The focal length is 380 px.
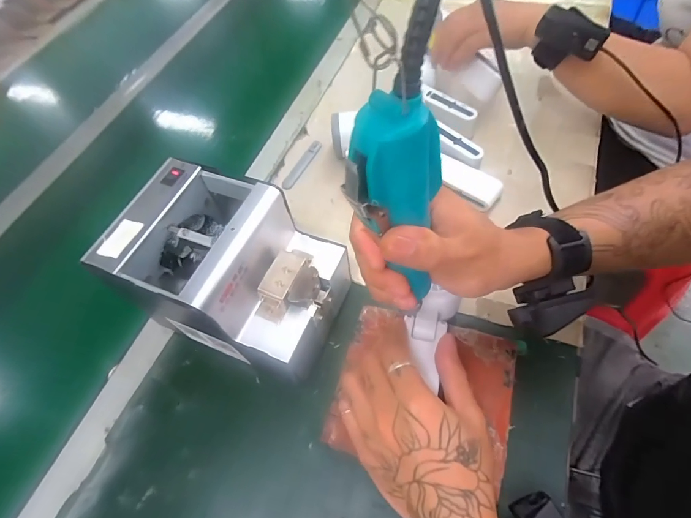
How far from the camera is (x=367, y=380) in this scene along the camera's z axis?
293 millimetres

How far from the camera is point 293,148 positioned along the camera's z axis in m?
0.546

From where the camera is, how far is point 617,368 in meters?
0.483

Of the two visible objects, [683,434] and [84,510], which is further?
[683,434]

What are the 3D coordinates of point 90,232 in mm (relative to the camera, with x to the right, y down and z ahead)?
(-412, -42, 614)

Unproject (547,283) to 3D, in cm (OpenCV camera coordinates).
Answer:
(15.6, 1.9, 29.4)

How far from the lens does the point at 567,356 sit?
36.4 cm

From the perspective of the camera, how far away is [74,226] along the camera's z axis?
1.960 feet

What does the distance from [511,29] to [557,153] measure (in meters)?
0.165

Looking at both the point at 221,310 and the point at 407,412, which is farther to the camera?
the point at 221,310

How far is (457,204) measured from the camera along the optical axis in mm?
240

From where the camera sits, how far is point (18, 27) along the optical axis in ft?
2.736

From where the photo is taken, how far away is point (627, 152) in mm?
656

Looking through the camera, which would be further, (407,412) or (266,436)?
(266,436)

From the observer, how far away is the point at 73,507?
335 millimetres

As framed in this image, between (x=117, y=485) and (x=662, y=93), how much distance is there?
2.221 feet

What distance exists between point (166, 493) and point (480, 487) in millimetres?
269

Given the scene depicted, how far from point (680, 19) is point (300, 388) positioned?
687 millimetres

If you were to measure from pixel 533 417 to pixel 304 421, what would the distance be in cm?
21.0

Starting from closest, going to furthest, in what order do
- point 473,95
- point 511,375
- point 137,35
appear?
point 511,375
point 473,95
point 137,35

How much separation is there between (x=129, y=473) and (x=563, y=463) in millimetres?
384

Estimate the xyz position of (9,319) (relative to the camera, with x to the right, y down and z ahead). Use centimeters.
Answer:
(-48.5, 8.8, 54.7)

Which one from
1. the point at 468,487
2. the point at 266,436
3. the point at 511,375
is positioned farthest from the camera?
the point at 266,436
